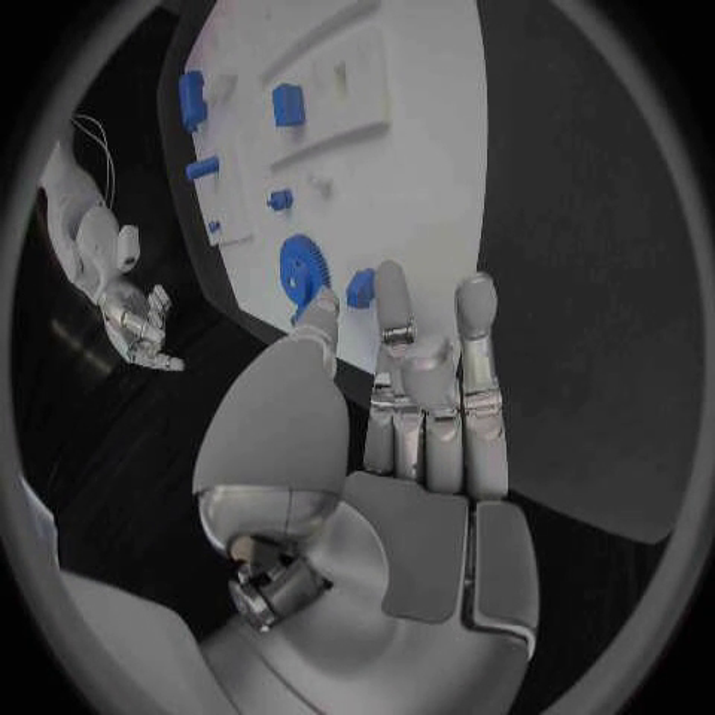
Estimate depth: the point at 334,280.
=> 17.8 cm
Between the gear at 304,268 and the point at 410,283, what's closest to the camera?
=> The point at 410,283
Assess if the point at 368,222 is at a larger distance from the camera than the point at 222,167. Write 1 for yes and 0 for no.
=> 0
Who is nearer to the camera, the point at 504,198 or the point at 298,268?
=> The point at 504,198
How long would a straight line from the gear at 304,268 to the point at 504,198 be?
=> 15.5 cm
Judge whether the point at 298,249 lies more than 40 cm away from the camera. Write 1 for yes and 0 for no.
=> 0
How long would a straight line from the point at 410,283 to the point at 298,268 be?
=> 9.8 cm
